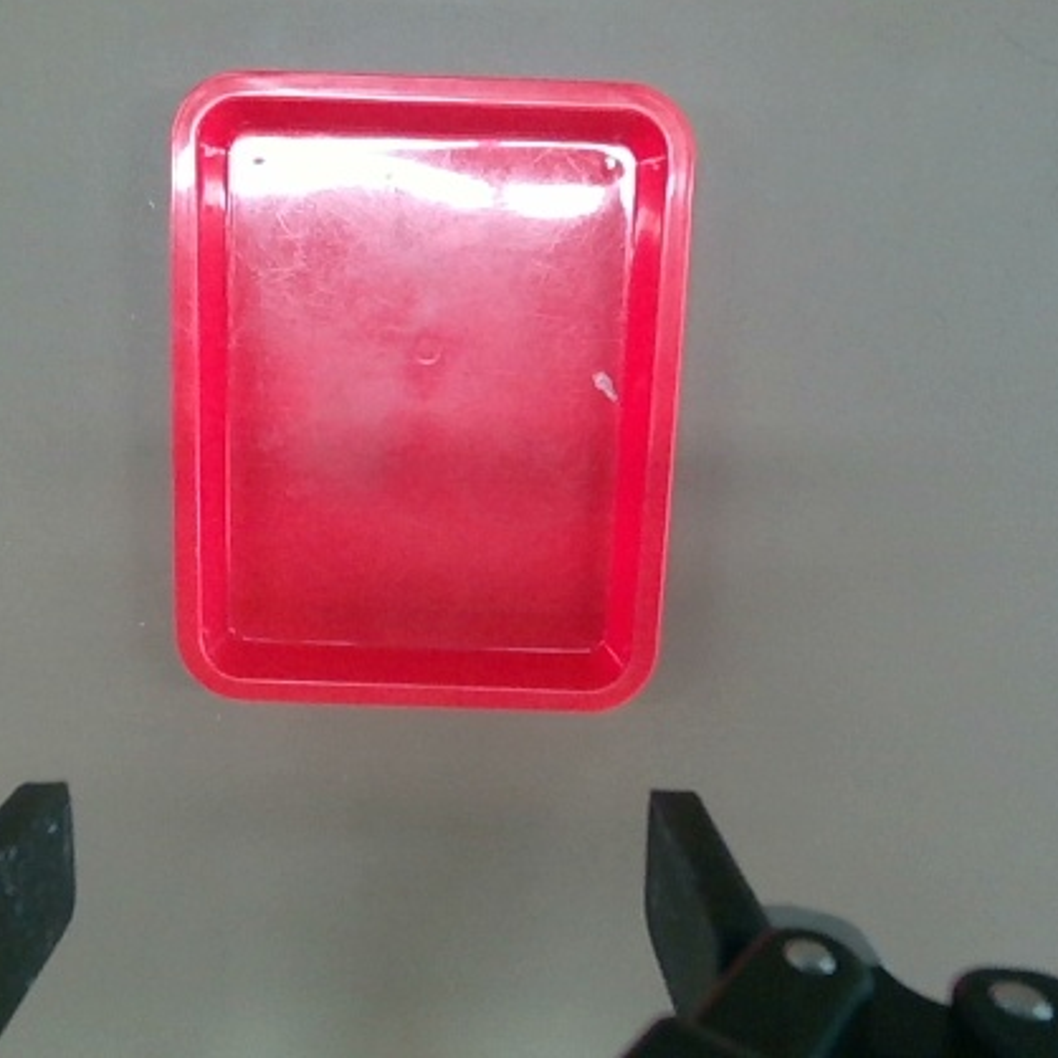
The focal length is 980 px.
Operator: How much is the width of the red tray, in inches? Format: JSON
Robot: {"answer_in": 10.3}
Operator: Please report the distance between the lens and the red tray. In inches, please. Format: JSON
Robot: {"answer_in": 21.4}
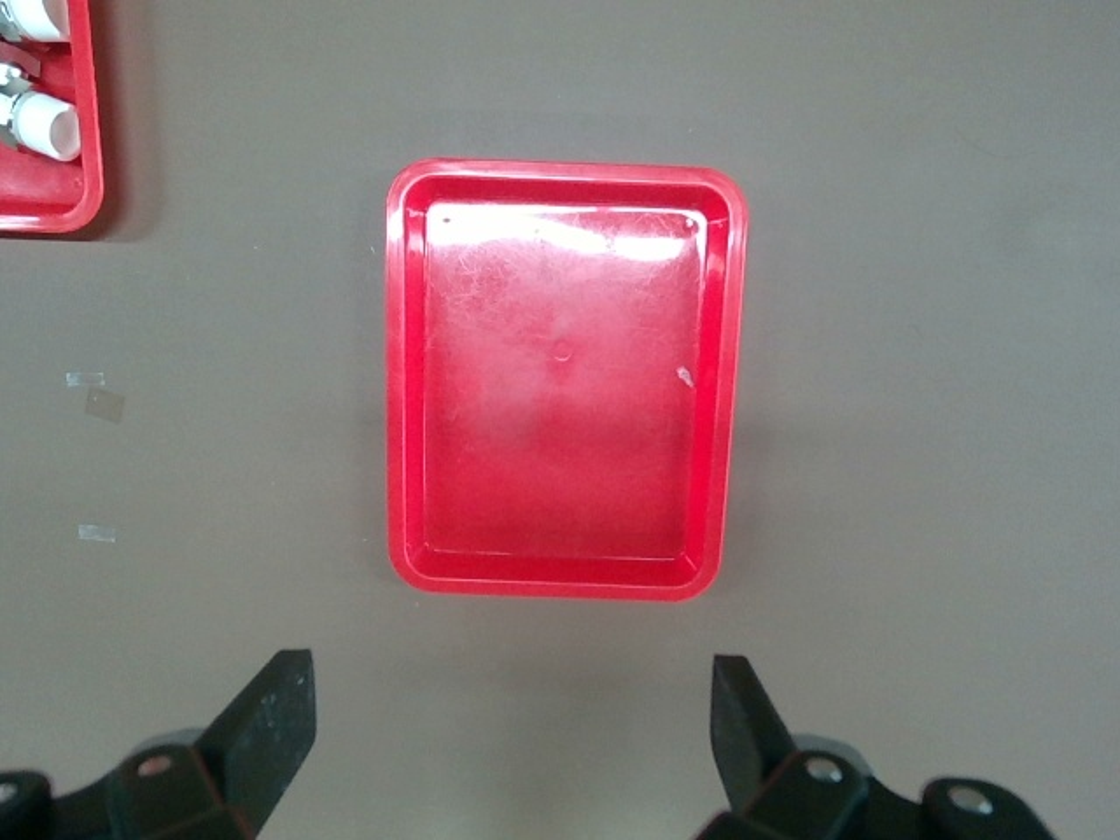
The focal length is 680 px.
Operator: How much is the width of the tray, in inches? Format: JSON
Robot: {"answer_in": 10.4}
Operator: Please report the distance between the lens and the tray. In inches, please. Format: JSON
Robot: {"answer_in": 21.5}
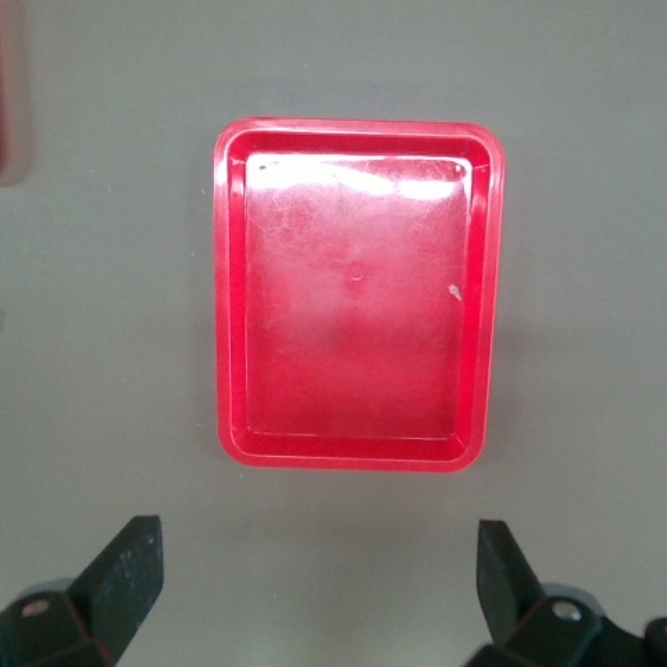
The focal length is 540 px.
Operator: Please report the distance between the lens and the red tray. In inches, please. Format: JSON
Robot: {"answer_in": 19.9}
